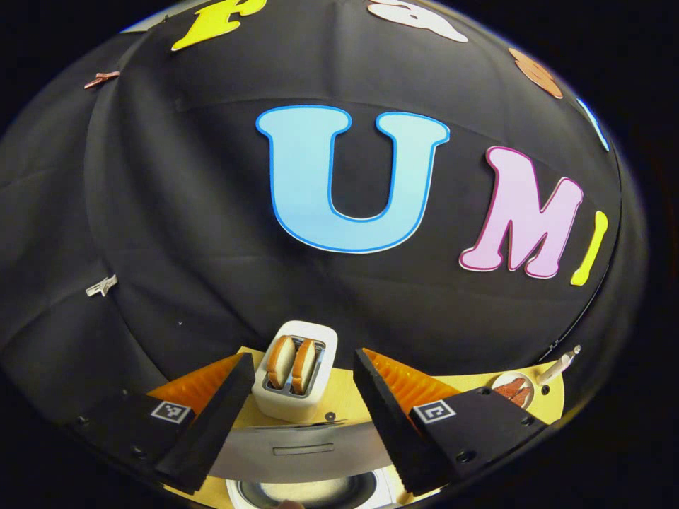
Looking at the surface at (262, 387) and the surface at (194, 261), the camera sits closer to the surface at (262, 387).
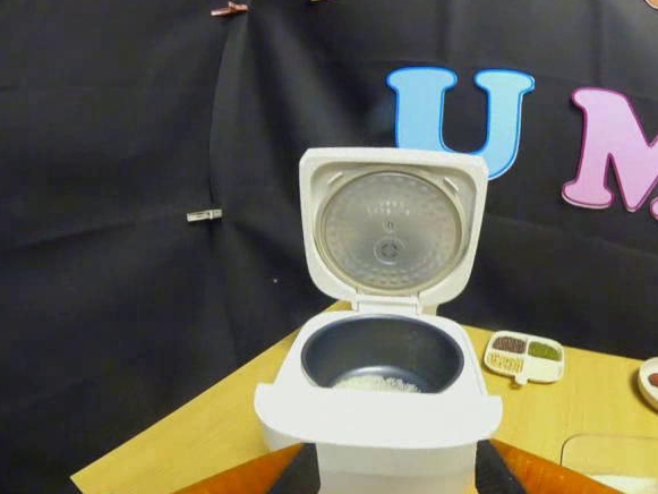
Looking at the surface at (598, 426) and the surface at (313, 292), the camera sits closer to the surface at (598, 426).
